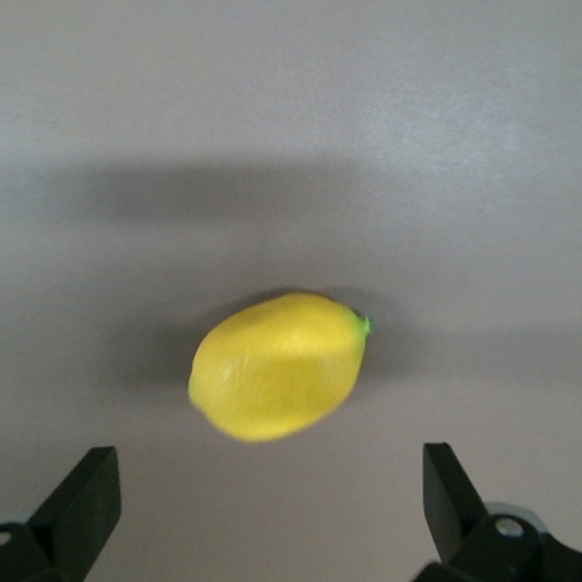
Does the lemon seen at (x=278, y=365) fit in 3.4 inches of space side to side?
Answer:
yes
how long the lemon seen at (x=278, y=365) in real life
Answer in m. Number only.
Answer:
0.098
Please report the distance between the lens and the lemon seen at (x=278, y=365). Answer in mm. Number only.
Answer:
235
